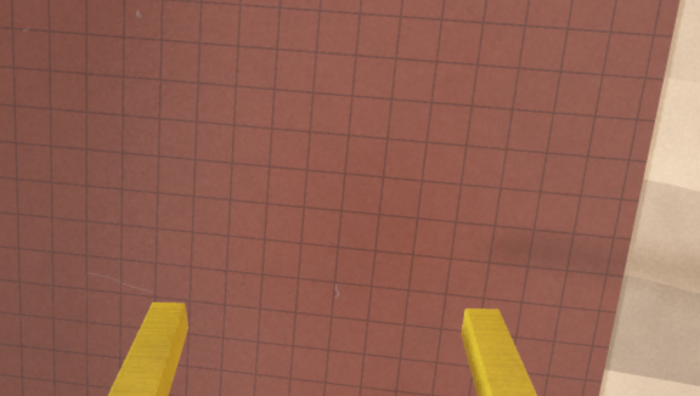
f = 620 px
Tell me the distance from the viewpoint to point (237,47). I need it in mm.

216 mm

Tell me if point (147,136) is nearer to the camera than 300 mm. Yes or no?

yes

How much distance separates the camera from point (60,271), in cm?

23.4 cm

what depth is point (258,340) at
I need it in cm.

23.6 cm

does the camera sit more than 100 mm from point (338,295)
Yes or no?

yes

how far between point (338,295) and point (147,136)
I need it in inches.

3.6 in

